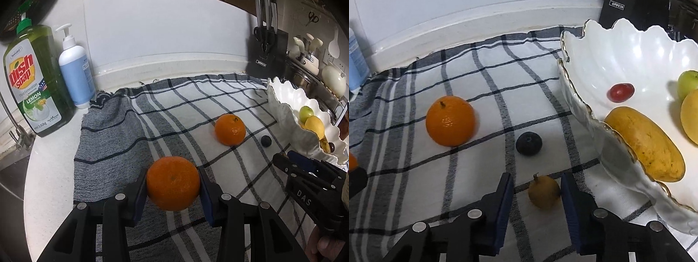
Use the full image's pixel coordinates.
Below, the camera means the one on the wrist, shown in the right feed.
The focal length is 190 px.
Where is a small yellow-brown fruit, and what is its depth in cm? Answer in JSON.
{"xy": [543, 190], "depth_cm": 11.9}
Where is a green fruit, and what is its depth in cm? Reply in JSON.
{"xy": [693, 82], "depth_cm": 16.0}
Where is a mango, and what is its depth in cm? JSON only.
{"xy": [645, 144], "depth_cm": 10.3}
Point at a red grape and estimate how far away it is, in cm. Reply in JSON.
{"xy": [621, 92], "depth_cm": 17.6}
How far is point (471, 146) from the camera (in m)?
0.16
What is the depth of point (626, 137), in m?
0.11
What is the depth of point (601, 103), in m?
0.18
